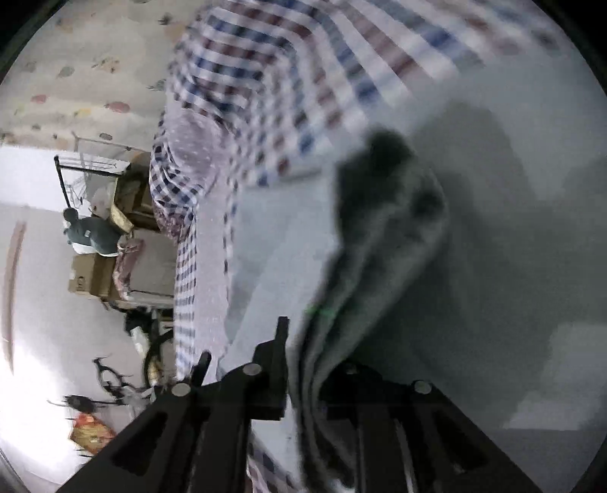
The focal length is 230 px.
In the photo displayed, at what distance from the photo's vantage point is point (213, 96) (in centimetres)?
41.5

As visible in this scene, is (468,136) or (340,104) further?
(340,104)

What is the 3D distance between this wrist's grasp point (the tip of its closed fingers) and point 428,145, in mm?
150

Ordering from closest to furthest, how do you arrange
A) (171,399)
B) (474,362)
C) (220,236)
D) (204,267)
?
(171,399)
(474,362)
(220,236)
(204,267)

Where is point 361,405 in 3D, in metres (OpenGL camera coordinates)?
(0.019, -0.043, -0.061)

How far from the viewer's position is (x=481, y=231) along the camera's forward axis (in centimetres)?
10.5

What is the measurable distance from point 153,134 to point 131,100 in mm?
261

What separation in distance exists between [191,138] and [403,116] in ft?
1.82

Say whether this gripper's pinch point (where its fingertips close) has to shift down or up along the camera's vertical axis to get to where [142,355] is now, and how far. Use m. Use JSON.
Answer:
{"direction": "down", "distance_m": 0.621}

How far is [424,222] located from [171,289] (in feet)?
4.28

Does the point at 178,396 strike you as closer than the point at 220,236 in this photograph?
Yes

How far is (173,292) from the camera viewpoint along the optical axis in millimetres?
1157

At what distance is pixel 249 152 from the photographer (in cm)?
40.2

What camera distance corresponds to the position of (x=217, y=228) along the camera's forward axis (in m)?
0.49

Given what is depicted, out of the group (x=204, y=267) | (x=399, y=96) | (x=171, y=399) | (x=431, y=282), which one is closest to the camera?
(x=171, y=399)

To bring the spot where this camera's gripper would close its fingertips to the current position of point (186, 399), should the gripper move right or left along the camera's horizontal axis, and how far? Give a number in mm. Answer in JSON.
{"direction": "left", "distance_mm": 38}

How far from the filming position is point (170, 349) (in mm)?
1419

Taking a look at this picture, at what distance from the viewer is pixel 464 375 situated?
0.10 meters

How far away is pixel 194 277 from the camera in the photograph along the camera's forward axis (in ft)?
2.04

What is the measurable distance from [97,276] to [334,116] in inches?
68.47

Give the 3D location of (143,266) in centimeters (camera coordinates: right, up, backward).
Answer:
(-85.5, -1.5, -108.4)

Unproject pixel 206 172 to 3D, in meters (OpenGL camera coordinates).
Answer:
(-0.270, 0.259, -0.605)

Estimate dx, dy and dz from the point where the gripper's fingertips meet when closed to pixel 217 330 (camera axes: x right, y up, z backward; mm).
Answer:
(-160, -94, -296)

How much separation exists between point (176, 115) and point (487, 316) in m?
0.68

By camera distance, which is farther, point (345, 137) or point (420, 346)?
point (345, 137)

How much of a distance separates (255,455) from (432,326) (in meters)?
0.28

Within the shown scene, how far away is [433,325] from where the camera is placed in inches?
4.80
